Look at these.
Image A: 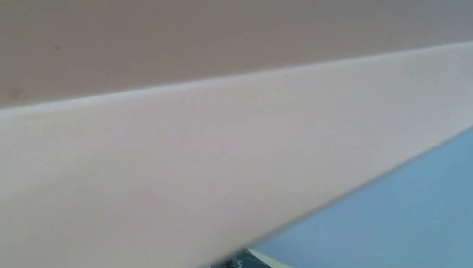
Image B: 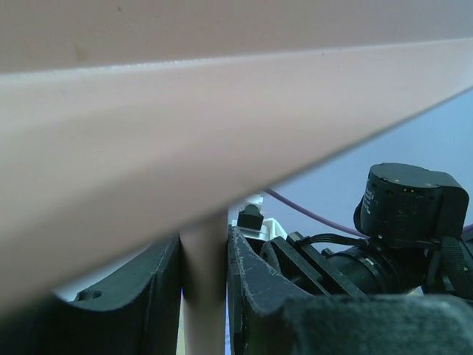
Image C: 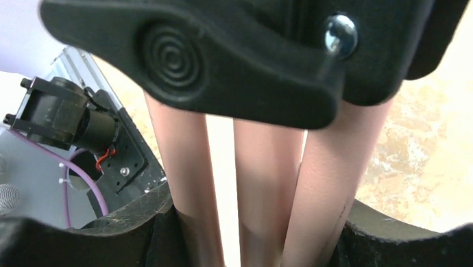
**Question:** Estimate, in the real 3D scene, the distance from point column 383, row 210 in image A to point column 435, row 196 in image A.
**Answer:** 0.078 m.

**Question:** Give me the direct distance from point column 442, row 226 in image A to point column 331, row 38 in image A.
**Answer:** 0.568 m.

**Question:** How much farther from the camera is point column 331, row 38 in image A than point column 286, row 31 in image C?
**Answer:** 0.105 m.

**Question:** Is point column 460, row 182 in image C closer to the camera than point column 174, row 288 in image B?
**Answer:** No.

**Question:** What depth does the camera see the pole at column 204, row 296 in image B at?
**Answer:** 0.121 m.

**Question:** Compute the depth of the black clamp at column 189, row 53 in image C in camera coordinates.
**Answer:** 0.048 m.

